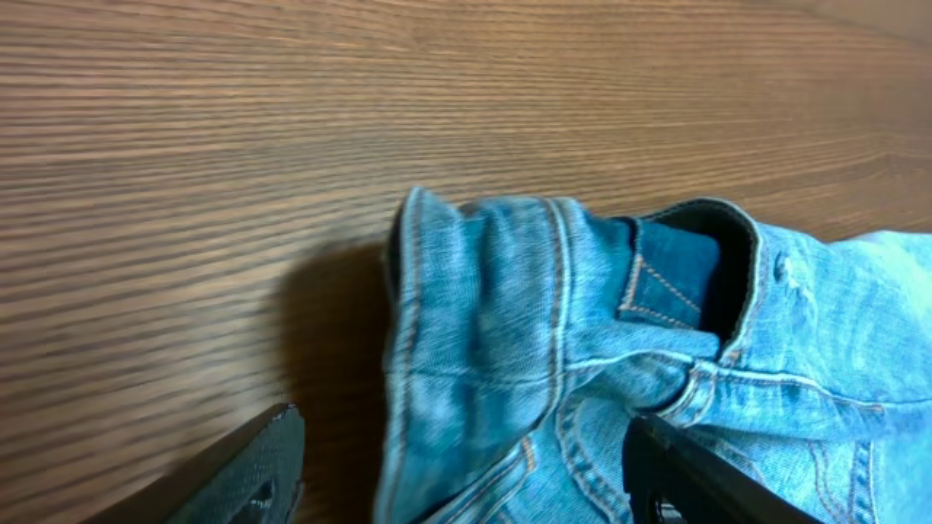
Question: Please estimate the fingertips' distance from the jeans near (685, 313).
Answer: 9.3cm.

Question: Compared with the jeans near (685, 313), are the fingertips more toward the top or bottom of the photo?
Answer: Bottom.

